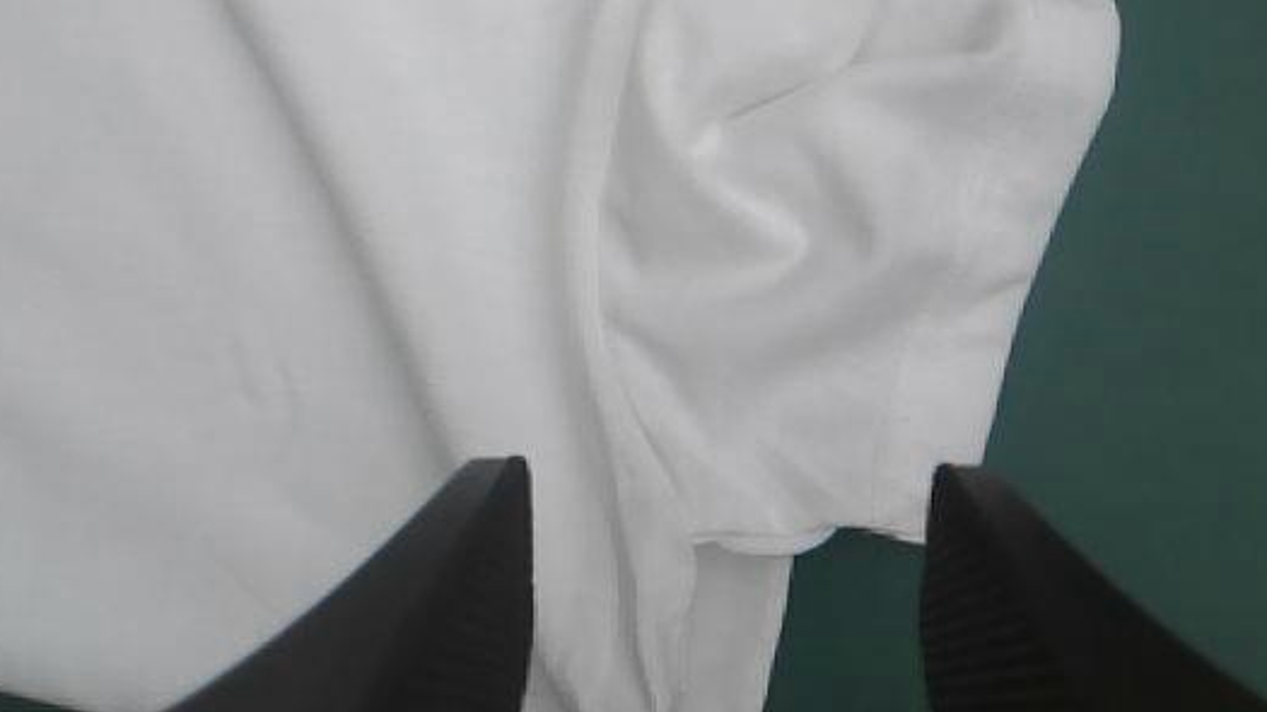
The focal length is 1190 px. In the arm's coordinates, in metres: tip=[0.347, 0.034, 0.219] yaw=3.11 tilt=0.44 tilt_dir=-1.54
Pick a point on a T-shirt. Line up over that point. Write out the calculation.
T-shirt: at (911, 191)
Where the gripper would land: (732, 432)
Error right in the image ≈ 0.037 m
Error up in the image ≈ 0.052 m
Image right, in the arm's axes = (cos(yaw), sin(yaw)) = (cos(3.11), sin(3.11)) = (-1.000, 0.032)
Image up, in the arm's axes = (-sin(yaw), cos(yaw)) = (-0.032, -1.000)
Move = error right × image right + error up × image up = 0.037 × (-1.000, 0.032) + 0.052 × (-0.032, -1.000) = (-0.039, -0.051) m
Target = tip + move = (0.347, 0.034) + (-0.039, -0.051) = (0.308, -0.017) m
Distance to move = √((-0.039)² + (-0.051)²) = 0.064 m
Lined up before the move (within 0.02 m)? 0.064 ≥ 0.02, so no
